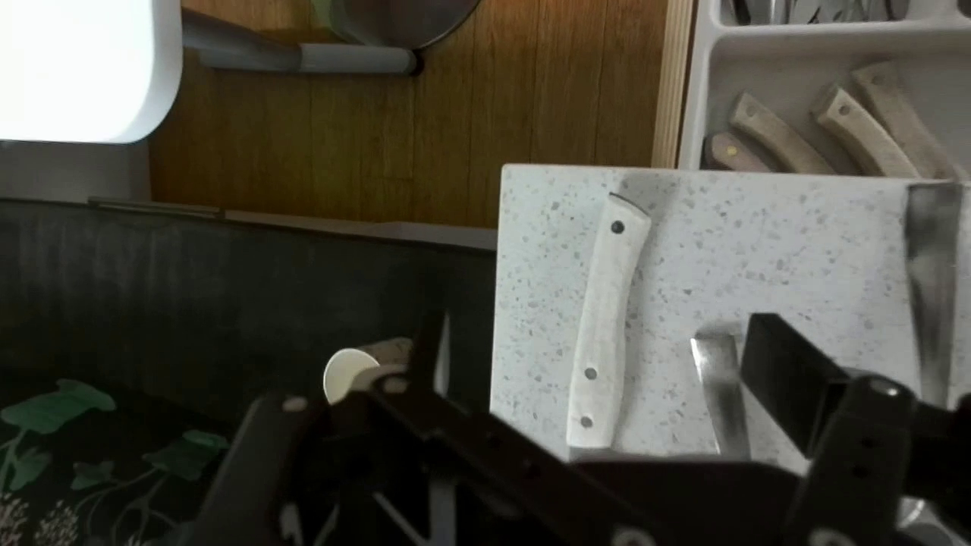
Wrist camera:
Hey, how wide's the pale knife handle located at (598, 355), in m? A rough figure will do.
~0.02m
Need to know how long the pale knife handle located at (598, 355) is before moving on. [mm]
~121mm
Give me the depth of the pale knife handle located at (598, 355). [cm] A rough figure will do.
~26cm
